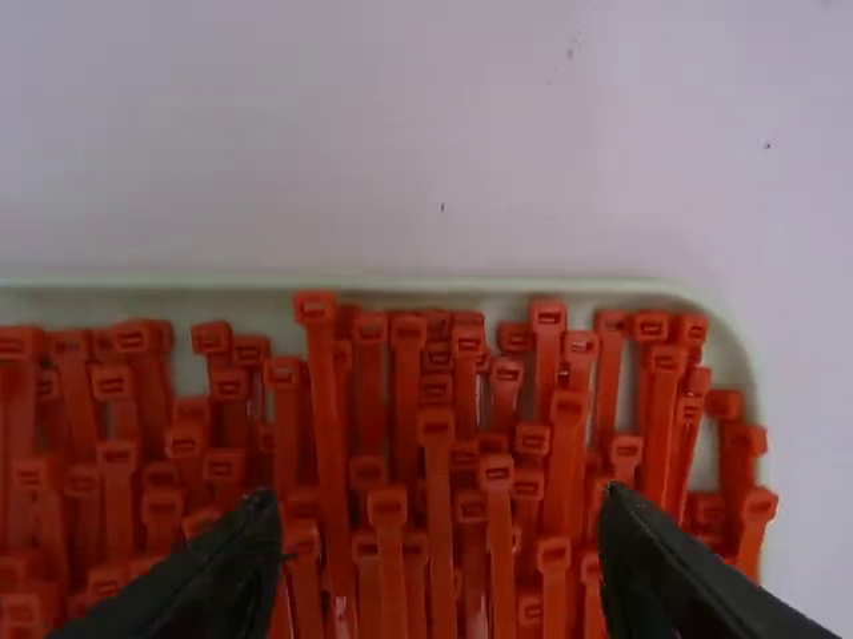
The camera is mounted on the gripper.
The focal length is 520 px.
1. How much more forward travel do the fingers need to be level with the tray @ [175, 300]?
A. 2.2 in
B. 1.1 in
A.
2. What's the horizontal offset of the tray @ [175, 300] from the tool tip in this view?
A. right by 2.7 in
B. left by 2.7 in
B.
